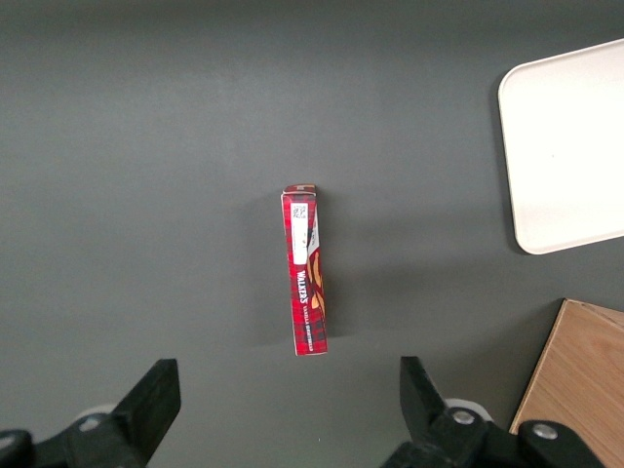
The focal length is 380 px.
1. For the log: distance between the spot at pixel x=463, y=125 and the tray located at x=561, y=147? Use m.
approximately 0.140 m
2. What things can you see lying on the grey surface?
A red plaid box, a pale tray, and a brown wood-grain object
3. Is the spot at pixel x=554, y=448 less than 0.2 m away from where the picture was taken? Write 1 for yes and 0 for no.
1
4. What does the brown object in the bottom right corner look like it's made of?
Wood
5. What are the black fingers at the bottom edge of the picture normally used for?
They are gripper fingers, used for grasping and picking up objects.
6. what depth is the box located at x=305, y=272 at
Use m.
approximately 0.455 m
